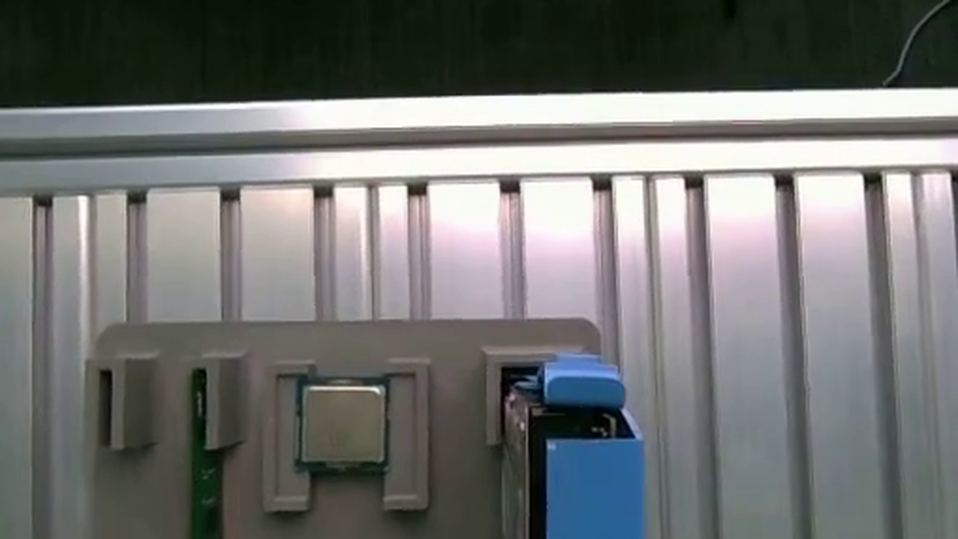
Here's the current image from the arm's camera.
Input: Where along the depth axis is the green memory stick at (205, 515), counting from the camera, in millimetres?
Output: 283 millimetres
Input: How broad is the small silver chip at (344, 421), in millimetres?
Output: 33 millimetres
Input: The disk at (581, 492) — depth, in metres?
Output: 0.153 metres
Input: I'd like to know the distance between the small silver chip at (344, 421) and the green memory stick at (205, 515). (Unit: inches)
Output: 2.5 inches
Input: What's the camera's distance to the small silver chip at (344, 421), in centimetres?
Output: 28.9 centimetres
